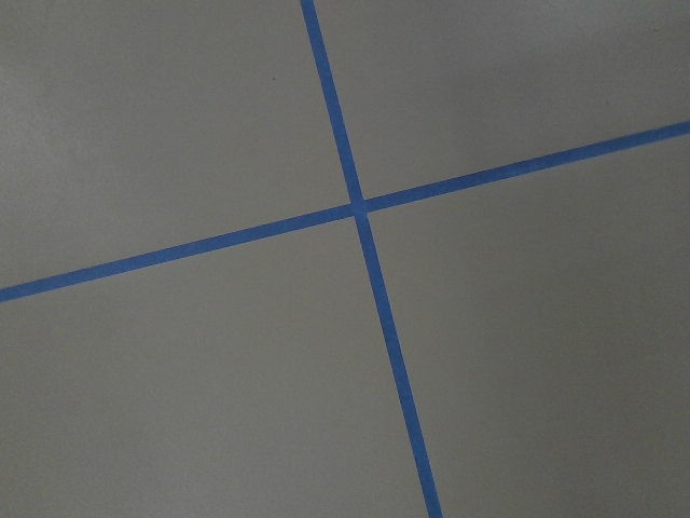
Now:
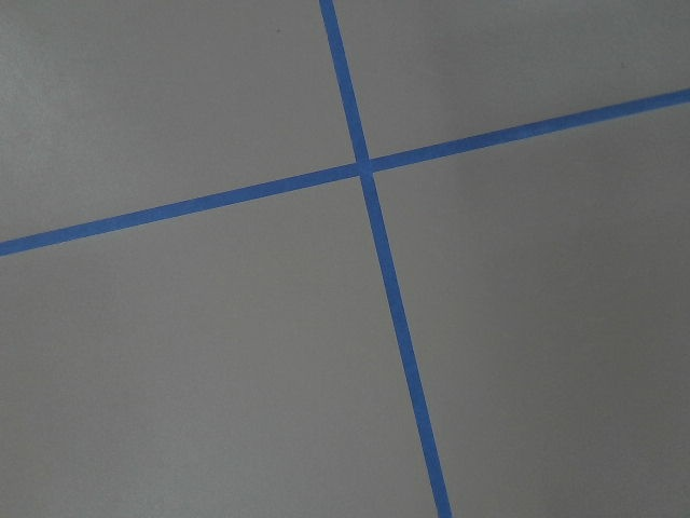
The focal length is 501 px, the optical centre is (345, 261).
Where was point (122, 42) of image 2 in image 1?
[124, 93]
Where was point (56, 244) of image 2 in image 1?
[63, 287]
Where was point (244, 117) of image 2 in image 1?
[242, 161]
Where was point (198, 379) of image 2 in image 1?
[201, 417]
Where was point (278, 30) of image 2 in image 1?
[274, 78]
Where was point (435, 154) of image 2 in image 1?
[427, 194]
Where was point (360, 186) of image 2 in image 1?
[355, 226]
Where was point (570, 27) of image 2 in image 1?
[556, 67]
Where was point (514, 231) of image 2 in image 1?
[506, 267]
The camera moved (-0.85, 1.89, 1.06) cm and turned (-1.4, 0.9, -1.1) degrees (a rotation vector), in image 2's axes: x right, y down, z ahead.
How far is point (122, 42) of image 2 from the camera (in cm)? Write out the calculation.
Same point in image 1: (124, 93)
Lens distortion: small
Without the rotation = (124, 93) rotated by (1.4, -0.9, 1.1) degrees = (116, 74)
Parallax in y = 74 - 42 = 32 px
Pixels from centre = 74 - 261 = -187 px
Depth = (focal length * move down - pixels from centre * move ahead) / parallax = (501 * 1.89 - (-187) * 1.06) / 32 = (946.89 - (-198.22)) / 32 = 1145.11 / 32 = 35.8 cm
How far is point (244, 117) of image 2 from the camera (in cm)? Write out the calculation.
Same point in image 1: (242, 161)
Lens distortion: small
Without the rotation = (242, 161) rotated by (1.4, -0.9, 1.1) degrees = (235, 146)
Parallax in y = 146 - 117 = 29 px
Pixels from centre = 146 - 261 = -115 px
Depth = (focal length * move down - pixels from centre * move ahead) / parallax = (501 * 1.89 - (-115) * 1.06) / 29 = (946.89 - (-121.9)) / 29 = 1068.79 / 29 = 36.9 cm
